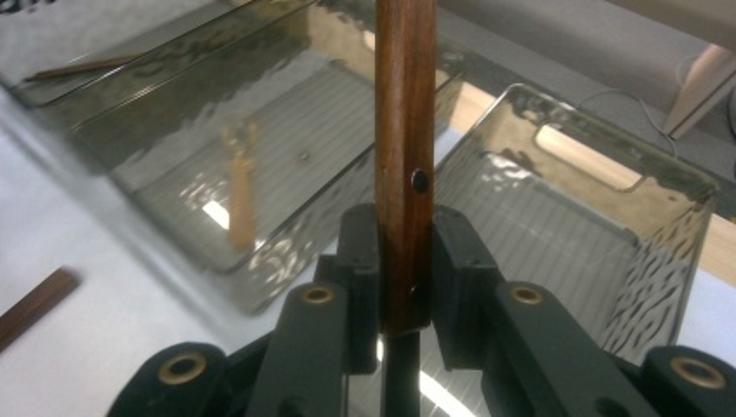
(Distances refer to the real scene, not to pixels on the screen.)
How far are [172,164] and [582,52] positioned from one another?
6.114ft

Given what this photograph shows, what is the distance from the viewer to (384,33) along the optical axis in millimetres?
84

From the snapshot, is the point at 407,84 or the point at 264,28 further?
the point at 264,28

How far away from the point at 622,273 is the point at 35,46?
54.3 cm

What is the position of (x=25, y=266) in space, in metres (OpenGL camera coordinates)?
(-0.240, -0.040, -0.263)

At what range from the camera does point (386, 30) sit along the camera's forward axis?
0.084 metres

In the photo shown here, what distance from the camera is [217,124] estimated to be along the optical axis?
0.329 m

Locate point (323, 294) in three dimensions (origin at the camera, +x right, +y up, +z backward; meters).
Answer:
(-0.008, -0.015, -0.068)

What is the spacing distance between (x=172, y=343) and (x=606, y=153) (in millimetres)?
336

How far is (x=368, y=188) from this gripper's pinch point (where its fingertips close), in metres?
0.174

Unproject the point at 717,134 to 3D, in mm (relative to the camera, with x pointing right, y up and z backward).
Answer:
(1327, 285, -1415)

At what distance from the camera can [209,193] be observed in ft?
0.998

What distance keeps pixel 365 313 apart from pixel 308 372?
0.022 m

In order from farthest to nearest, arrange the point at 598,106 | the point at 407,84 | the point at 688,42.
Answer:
the point at 688,42 → the point at 598,106 → the point at 407,84

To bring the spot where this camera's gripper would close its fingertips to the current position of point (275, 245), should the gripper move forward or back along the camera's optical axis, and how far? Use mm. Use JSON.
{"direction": "forward", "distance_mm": 102}

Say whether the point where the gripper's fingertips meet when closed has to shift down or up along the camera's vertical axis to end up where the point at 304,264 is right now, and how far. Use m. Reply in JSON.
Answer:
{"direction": "down", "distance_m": 0.031}

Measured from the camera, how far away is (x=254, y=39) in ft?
1.026

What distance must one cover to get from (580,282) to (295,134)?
26.7 centimetres

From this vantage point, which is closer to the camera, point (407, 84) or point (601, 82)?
point (407, 84)

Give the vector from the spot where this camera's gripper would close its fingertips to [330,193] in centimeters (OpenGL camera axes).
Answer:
(-3.1, 1.8, -12.1)

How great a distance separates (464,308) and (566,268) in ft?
0.848

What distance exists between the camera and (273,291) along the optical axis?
0.822 ft

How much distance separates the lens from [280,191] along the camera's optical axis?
310 mm

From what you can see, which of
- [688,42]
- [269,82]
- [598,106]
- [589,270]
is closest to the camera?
[589,270]

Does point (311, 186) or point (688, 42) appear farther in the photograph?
point (688, 42)

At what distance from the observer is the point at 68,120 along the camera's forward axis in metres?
0.260

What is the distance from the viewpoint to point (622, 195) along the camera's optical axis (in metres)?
0.295
